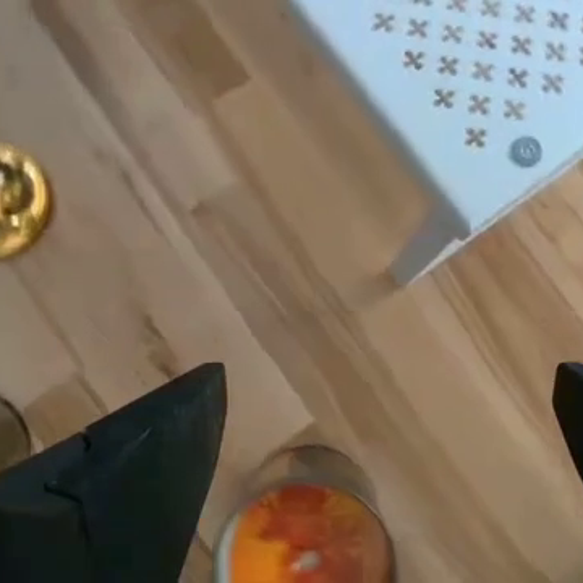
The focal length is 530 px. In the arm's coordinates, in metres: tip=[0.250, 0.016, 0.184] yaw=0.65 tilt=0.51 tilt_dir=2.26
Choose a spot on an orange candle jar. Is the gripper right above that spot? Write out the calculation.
Orange candle jar: at (303, 535)
Spot straight below the gripper: (378, 374)
Gap right in the picture: about -0.035 m
Gap up in the picture: about -0.069 m
Picture right, in the arm's axes = (cos(yaw), sin(yaw)) = (cos(0.65), sin(0.65)) = (0.796, 0.605)
Picture up, in the arm's axes = (-sin(yaw), cos(yaw)) = (-0.605, 0.796)
Move = gap right * picture right + gap up * picture up = -0.035 * (0.796, 0.605) + (-0.069) * (-0.605, 0.796) = (0.014, -0.076) m
Target = tip + move = (0.250, 0.016) + (0.014, -0.076) = (0.264, -0.060) m
Length of the move = sqrt(0.014^2 + (-0.076)^2) = 0.077 m
Lined up (within 0.02 m)? 0.077 >= 0.02, so no
